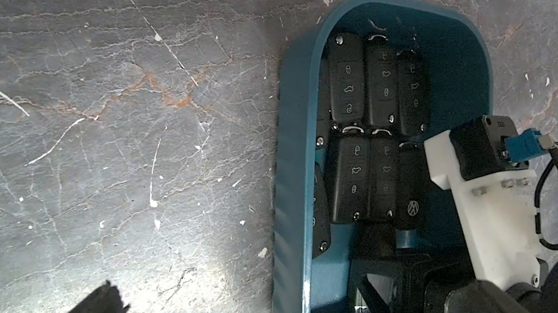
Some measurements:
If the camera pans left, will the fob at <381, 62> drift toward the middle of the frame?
No.
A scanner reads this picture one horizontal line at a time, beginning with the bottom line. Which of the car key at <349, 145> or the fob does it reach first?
The car key.
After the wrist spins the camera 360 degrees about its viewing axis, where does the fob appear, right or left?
Right.
